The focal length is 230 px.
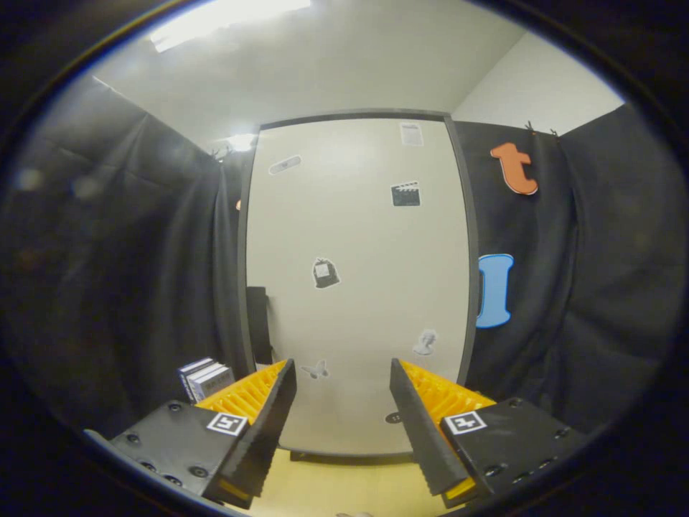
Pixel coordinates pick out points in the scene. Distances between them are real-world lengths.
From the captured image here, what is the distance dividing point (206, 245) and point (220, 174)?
402mm

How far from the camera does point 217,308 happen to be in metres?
0.835

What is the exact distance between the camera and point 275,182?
0.306 m

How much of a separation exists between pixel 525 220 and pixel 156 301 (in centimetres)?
139.9

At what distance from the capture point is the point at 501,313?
2.406 ft

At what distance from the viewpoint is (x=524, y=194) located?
2.299 feet

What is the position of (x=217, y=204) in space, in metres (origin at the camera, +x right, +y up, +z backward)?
(-0.559, 0.279, -0.909)

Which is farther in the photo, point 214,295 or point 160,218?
point 214,295

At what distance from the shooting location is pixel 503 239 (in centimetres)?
73.4

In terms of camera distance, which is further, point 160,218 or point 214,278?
point 214,278

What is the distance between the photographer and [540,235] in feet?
2.241

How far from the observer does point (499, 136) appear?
71.9 cm

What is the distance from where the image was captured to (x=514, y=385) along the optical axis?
71.1 centimetres

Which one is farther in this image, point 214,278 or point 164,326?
point 214,278

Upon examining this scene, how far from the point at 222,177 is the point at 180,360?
923 mm

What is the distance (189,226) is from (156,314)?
0.399 m

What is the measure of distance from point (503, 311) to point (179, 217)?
1.302 metres

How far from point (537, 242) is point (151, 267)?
4.661 ft

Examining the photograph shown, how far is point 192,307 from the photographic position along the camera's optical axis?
748 mm

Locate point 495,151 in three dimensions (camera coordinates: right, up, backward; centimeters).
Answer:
(61.8, 51.7, -73.0)

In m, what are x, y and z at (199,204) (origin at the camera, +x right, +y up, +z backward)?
(-0.598, 0.262, -0.815)
